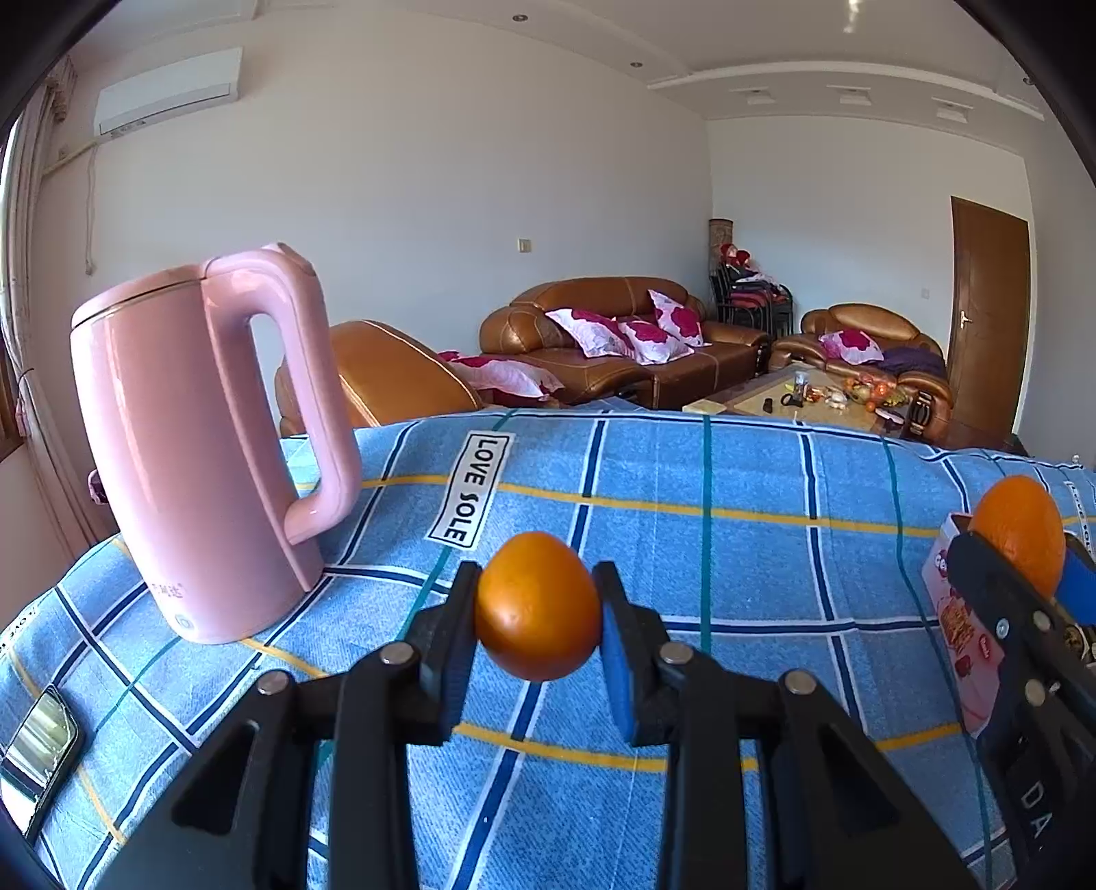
Cropping away the half of the image without the pink kettle, which half would be kept, left or right?
A) left
B) right
Answer: A)
If you packed items into a bag while scanning the picture left to right, would the pink kettle go in after the orange at 538,604?
A) no
B) yes
Answer: A)
A time-of-flight sensor at the camera times light round trips. Which gives the longer round trip: the orange at 538,604 or the pink kettle?
A) the pink kettle
B) the orange
Answer: A)
